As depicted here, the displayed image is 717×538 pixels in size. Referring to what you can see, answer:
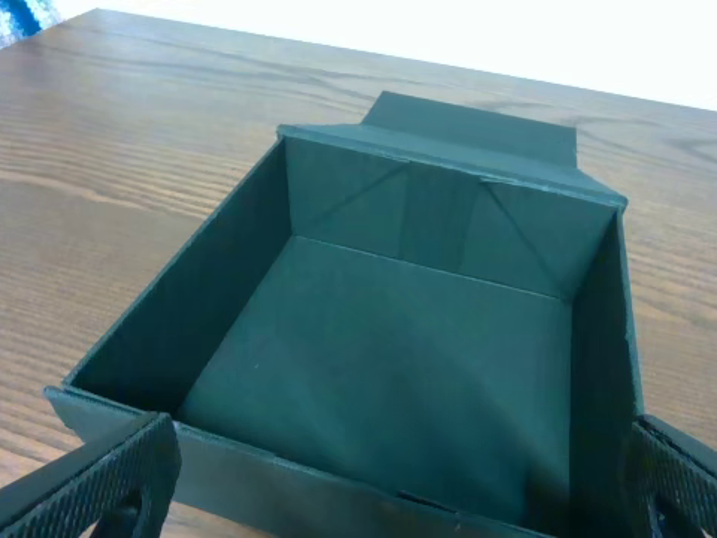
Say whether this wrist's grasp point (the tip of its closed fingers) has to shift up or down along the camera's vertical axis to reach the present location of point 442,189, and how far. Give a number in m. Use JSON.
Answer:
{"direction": "up", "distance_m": 0.080}

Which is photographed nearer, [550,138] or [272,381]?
[272,381]

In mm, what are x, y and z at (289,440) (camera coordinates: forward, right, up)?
(237, -33, -83)

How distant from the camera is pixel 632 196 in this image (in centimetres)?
39.1

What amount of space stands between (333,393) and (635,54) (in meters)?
0.528

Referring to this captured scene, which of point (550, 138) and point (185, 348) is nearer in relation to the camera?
point (185, 348)

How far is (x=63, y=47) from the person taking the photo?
1.841 ft

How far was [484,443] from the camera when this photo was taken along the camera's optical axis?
23.7 cm

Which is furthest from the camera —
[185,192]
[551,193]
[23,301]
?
[185,192]

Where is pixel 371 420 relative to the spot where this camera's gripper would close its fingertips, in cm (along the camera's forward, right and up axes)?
(15.0, 0.0, -4.3)

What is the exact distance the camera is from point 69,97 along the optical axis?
479mm

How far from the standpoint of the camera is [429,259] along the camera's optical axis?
31.8 cm

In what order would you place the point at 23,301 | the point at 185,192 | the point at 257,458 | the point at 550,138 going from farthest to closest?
the point at 550,138 → the point at 185,192 → the point at 23,301 → the point at 257,458

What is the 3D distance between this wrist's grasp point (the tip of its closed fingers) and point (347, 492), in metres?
0.069

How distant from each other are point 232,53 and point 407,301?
416 millimetres

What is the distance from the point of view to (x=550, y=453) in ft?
0.764

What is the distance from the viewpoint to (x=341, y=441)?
0.777 feet

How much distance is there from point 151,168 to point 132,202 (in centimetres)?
4.5

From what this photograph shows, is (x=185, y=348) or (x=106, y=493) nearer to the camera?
(x=106, y=493)

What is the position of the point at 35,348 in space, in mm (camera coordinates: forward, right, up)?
(274, -174, -43)

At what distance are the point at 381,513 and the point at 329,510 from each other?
0.071 feet

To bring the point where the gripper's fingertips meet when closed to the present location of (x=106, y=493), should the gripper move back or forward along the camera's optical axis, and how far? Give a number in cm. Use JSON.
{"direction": "back", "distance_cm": 1.8}

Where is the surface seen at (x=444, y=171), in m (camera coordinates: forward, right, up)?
(0.271, 0.049, 0.055)

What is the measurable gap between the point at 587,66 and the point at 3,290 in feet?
1.956

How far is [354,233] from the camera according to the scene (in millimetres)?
323

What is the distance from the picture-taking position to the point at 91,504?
74mm

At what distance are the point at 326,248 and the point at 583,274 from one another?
16.6cm
